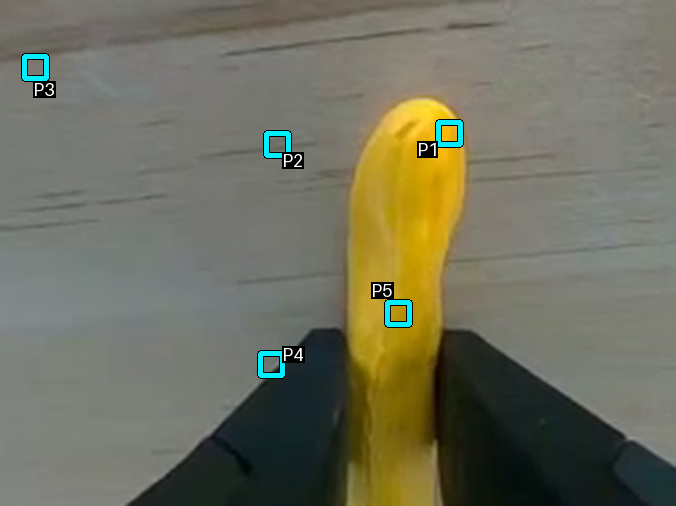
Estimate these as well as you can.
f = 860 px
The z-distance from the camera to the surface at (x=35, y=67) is 3.8 inches.
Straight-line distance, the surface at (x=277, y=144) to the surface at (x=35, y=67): 1.1 inches.
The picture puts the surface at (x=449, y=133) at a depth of 3.8 inches.
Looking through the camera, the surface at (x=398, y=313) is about 3.9 inches away.
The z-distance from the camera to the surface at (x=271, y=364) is 4.5 inches.
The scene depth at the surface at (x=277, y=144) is 3.9 inches.
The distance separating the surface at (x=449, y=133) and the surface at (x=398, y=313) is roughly 0.8 inches.
